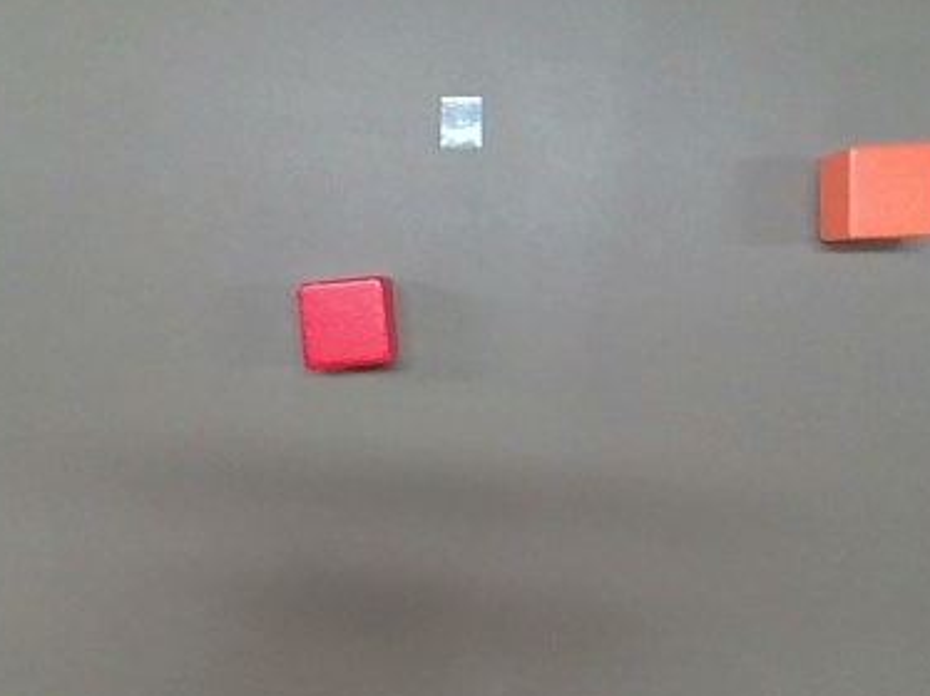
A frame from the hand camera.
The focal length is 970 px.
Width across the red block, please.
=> 5.4 centimetres
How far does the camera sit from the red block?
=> 54.2 centimetres
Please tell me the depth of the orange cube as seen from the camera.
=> 51.4 centimetres
